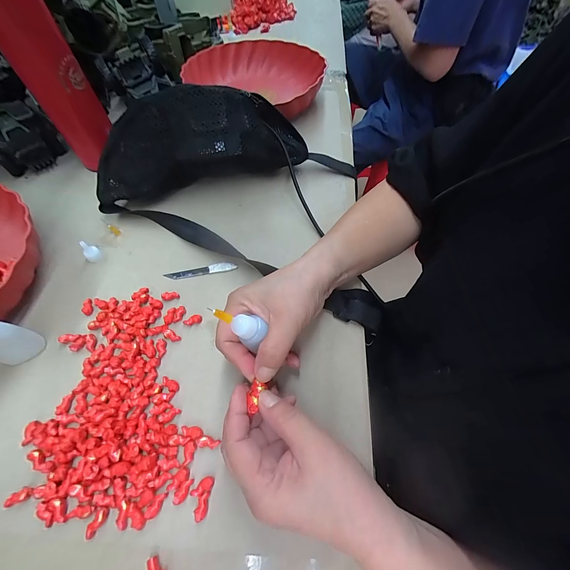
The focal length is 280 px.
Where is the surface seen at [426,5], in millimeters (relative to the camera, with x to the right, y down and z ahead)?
(295, -582, 578)

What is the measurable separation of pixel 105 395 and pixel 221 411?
0.10 metres

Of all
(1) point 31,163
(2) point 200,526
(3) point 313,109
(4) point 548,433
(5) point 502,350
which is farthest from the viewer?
(3) point 313,109

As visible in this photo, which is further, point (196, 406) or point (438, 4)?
point (438, 4)

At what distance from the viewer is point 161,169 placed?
33.2 cm

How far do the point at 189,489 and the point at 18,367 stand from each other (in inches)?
8.00

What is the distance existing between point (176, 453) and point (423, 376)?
0.674 feet

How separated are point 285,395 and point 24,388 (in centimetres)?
24.1

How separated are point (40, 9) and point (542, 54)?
445mm

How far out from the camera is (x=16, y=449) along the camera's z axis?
0.753 feet

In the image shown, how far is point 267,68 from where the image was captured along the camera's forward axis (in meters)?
0.55

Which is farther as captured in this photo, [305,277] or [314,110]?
[314,110]

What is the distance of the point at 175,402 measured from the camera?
250mm

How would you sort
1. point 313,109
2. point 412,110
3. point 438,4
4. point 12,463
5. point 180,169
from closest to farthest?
point 12,463 → point 180,169 → point 313,109 → point 438,4 → point 412,110

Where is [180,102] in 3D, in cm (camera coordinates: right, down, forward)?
(-11.5, -20.1, 30.6)

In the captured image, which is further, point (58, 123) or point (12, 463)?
point (58, 123)

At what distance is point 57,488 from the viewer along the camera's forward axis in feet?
0.69

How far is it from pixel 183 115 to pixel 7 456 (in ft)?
1.17

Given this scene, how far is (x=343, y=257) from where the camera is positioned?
0.26 meters

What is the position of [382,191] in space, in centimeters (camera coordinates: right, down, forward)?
(11.0, -10.6, 31.3)

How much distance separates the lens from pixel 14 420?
0.791 ft

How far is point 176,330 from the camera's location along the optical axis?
28.3 centimetres

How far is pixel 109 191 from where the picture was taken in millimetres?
335
